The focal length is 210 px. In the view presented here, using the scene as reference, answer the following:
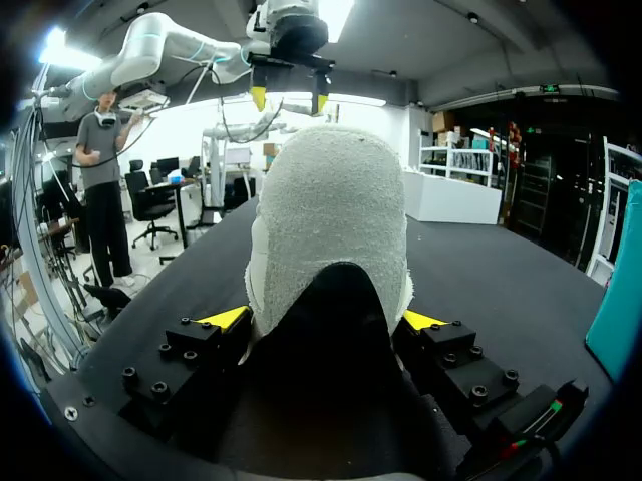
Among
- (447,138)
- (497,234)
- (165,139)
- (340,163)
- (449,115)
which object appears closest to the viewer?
(340,163)

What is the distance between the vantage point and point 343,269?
7.1cm

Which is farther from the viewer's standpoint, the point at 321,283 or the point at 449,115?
the point at 449,115

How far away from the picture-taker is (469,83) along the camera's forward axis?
7.875 ft

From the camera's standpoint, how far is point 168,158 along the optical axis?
3958 millimetres

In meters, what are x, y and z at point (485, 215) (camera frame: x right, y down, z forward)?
(0.432, -0.055, 0.443)

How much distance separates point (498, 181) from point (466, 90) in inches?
79.06

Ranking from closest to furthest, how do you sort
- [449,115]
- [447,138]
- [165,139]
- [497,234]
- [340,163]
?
[340,163]
[497,234]
[447,138]
[449,115]
[165,139]

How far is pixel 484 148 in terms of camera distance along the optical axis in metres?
2.432

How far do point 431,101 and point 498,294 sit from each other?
5.272 m

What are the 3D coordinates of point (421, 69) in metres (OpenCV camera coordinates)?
(2.175, -3.671, 3.195)

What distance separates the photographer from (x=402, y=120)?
4.388m

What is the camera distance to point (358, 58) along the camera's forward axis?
128.30 inches

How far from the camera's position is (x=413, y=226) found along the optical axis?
385mm

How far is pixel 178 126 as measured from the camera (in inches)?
149.76

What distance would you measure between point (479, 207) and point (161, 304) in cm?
63.2

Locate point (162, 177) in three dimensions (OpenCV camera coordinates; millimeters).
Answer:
(-3601, -1321, 3632)

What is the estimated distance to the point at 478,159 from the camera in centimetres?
258.9

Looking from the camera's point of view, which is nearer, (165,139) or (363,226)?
(363,226)

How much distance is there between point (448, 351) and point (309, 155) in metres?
0.091

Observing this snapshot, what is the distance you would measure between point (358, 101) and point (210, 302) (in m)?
5.250

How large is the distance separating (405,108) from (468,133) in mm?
1720

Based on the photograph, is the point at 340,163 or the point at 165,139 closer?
the point at 340,163
